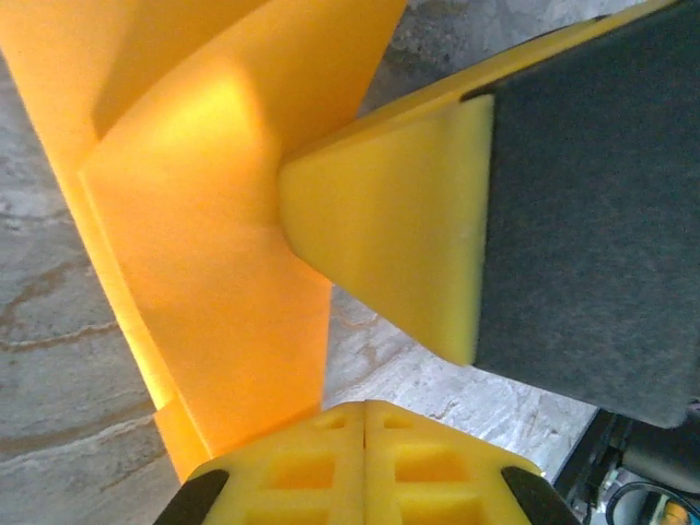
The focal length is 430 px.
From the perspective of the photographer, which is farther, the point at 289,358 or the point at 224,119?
the point at 289,358

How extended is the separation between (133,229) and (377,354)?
0.237 feet

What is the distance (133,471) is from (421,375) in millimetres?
84

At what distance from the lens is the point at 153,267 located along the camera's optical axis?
2.73 inches

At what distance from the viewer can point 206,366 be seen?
0.079 meters

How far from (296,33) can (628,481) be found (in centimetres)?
37.8

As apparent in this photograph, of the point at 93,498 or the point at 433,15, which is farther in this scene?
the point at 433,15

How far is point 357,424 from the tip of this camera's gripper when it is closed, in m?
0.017

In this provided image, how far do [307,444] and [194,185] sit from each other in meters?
0.047

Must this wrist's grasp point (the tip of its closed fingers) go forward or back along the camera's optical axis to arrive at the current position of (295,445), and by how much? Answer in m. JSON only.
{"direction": "back", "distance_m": 0.022}

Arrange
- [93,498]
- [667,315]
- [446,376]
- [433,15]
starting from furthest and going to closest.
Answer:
[446,376] → [433,15] → [93,498] → [667,315]

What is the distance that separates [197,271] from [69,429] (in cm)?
3.2

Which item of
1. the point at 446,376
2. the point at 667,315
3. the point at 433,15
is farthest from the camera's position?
the point at 446,376

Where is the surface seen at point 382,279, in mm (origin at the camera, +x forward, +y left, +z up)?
(63, -4, -2)

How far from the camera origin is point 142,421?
0.250 feet

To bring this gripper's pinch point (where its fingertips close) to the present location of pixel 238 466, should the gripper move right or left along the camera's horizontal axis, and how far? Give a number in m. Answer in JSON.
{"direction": "left", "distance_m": 0.019}

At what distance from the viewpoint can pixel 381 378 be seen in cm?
12.1

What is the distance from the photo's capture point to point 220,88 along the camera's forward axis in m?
0.069

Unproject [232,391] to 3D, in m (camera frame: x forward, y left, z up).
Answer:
(0.084, 0.024, -0.025)

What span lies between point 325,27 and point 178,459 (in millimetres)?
87

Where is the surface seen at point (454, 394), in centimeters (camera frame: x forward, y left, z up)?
(15.3, -3.5, -4.7)

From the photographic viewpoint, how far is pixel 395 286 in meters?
0.061

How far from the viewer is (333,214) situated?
66 millimetres

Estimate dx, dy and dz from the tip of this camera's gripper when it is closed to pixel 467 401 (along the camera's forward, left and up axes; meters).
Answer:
(0.068, -0.041, -0.017)

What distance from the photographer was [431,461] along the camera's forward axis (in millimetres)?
71

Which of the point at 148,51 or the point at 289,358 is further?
the point at 289,358

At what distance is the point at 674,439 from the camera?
0.961 ft
